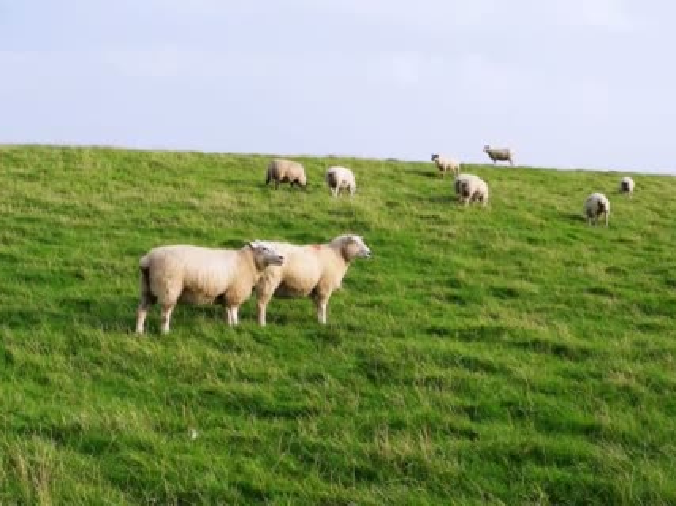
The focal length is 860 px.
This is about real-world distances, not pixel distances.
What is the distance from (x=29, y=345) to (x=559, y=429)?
617 centimetres

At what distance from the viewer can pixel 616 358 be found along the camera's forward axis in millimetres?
11197

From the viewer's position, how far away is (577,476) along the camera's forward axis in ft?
23.8

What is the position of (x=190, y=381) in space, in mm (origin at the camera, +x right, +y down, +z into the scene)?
(-1624, 1423, 9435)

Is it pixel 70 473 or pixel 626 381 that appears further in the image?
pixel 626 381

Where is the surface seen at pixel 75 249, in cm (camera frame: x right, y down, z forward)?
(-522, -8, 1692)

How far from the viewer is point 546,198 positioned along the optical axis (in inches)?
1101

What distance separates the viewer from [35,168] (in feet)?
84.3

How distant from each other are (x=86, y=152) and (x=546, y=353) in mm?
20944

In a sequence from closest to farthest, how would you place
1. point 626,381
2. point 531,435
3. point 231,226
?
point 531,435 < point 626,381 < point 231,226

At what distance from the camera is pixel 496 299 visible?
589 inches

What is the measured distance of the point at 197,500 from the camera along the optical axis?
21.4ft

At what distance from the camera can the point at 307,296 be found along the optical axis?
13718 millimetres

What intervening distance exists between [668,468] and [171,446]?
428 centimetres

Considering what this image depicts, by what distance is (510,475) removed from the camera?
23.9ft

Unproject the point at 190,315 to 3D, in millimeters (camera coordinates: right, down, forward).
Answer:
(-2103, 893, 12223)

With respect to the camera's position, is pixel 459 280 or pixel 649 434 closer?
pixel 649 434

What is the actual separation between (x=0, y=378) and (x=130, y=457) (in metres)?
2.75

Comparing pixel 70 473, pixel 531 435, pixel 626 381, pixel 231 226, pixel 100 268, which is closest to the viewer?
pixel 70 473

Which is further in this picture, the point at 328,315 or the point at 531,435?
the point at 328,315

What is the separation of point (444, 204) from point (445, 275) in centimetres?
823

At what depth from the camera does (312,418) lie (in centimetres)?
836

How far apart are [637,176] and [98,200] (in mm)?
23763
